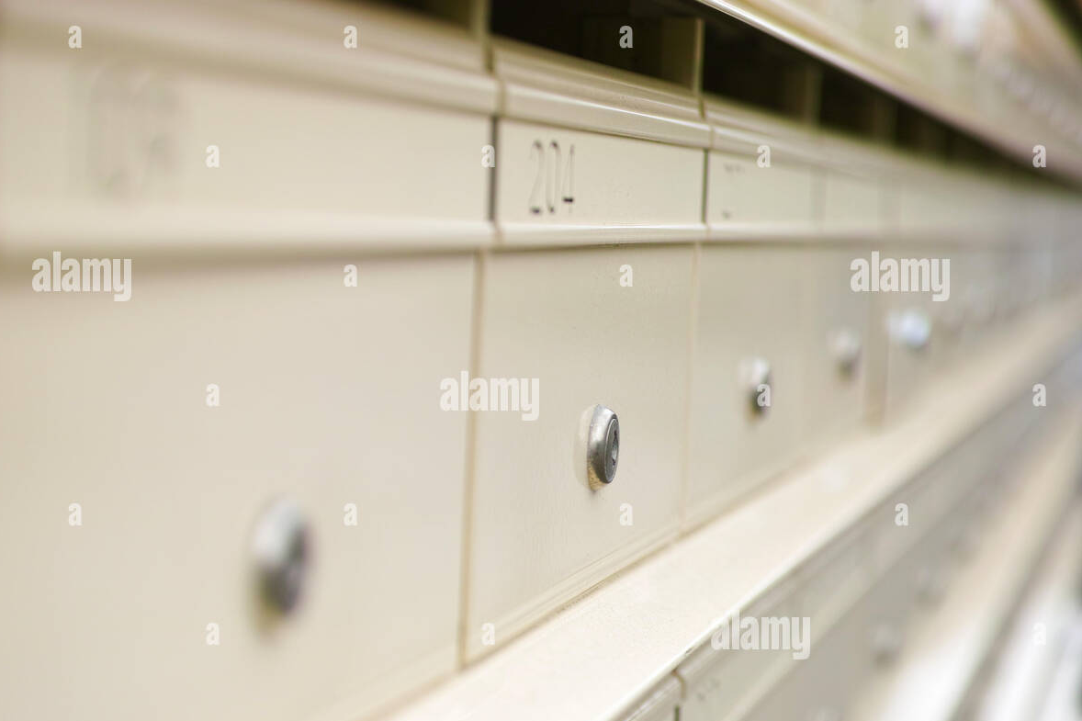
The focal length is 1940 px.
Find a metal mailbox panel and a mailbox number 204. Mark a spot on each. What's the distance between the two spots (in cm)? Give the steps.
Metal mailbox panel: at (199, 513), depth ≈ 36.8 cm
Mailbox number 204: at (552, 177), depth ≈ 47.7 cm
Offset in the image plane ≈ 10.6 cm
Depth offset = 47.7 - 36.8 = 10.9 cm
Straight-line distance = √(offset in the image plane² + depth offset²) = √(10.6² + 10.9²) = 15.2 cm
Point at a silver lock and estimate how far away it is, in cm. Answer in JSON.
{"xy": [282, 555], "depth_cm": 38.4}
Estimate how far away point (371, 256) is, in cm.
40.5
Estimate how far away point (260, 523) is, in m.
0.382
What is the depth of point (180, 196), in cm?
34.9
